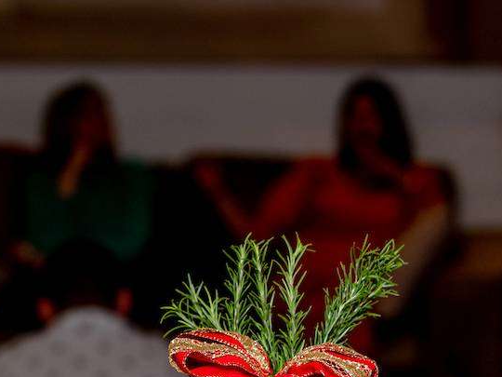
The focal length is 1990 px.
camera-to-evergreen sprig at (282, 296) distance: 5.5 ft.
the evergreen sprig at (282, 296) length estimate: 0.6 ft.
